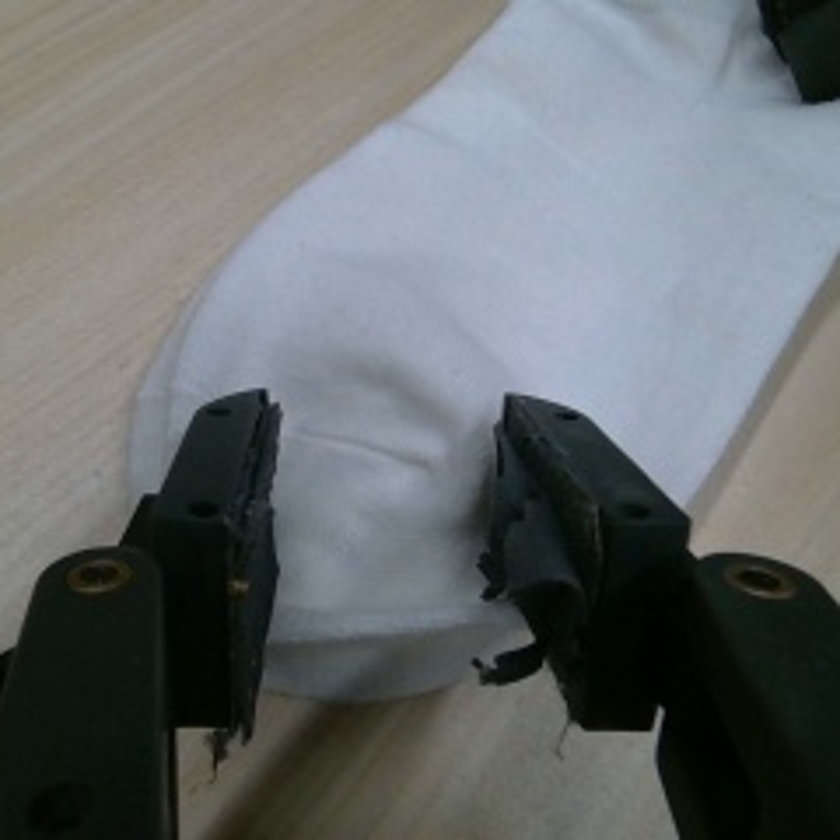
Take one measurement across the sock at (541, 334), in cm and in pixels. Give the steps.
True size ≈ 8.4 cm
Endpoints: (368, 136), (689, 503)
Size in the image = √((689 − 368)² + (503 − 136)²) = 488 px
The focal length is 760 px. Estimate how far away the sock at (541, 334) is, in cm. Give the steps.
Depth = focal length × true size / size in the image = 760 × 8.4 / 488 = 13.1 cm
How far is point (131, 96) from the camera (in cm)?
15.3
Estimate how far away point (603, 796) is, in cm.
10.3
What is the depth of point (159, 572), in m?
0.069
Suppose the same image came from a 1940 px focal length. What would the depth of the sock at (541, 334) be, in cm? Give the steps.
Depth = focal length × true size / size in the image = 1940 × 8.4 / 488 = 33.4 cm
